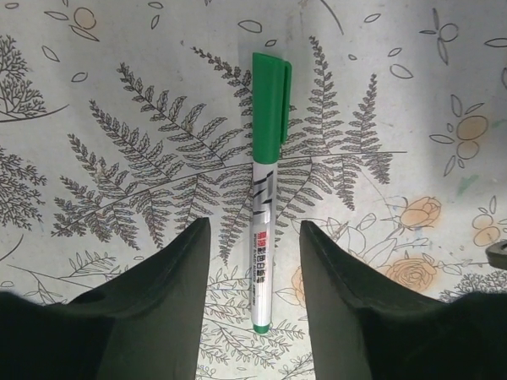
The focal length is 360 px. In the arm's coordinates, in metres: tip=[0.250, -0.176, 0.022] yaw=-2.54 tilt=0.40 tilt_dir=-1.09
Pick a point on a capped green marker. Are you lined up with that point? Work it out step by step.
Capped green marker: pixel (267, 187)
Spot straight below the gripper: (255, 209)
Gap right in the image: about 0.004 m
Gap up in the image: about 0.012 m
Image right, in the arm's axes = (cos(yaw), sin(yaw)) = (cos(-2.54), sin(-2.54)) = (-0.824, -0.566)
Image up, in the arm's axes = (-sin(yaw), cos(yaw)) = (0.566, -0.824)
Move = gap right * image right + gap up * image up = 0.004 * (-0.824, -0.566) + 0.012 * (0.566, -0.824) = (0.003, -0.012) m
New position = tip + move = (0.250, -0.176) + (0.003, -0.012) = (0.253, -0.188) m
Distance to move = sqrt(0.003^2 + (-0.012)^2) = 0.012 m
Lined up (within 0.02 m)? 0.012 < 0.02, so yes
